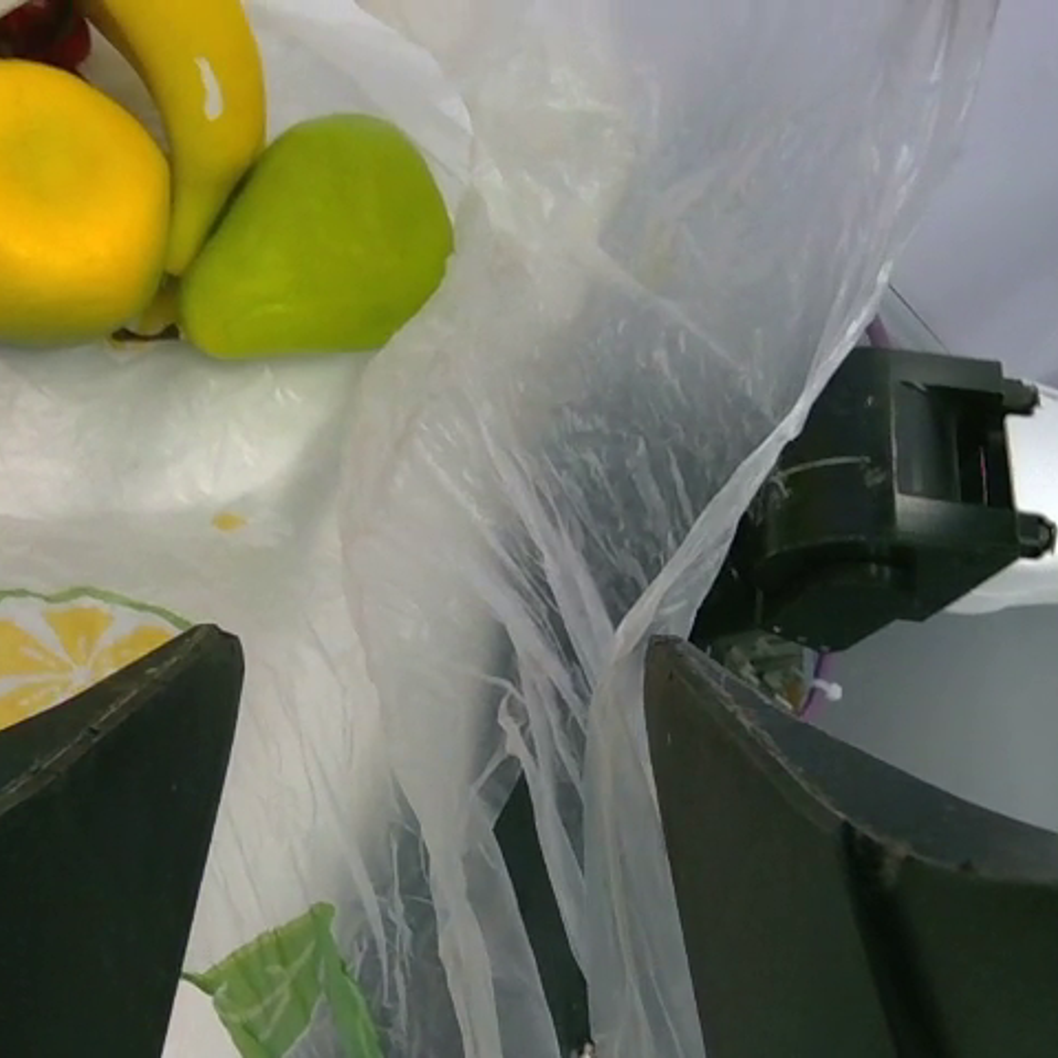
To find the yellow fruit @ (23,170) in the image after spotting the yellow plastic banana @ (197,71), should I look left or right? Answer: left
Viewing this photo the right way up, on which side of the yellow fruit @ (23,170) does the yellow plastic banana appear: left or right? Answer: right
